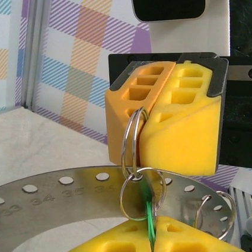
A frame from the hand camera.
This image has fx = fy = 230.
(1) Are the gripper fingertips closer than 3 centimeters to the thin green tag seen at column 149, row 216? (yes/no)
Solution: Yes.
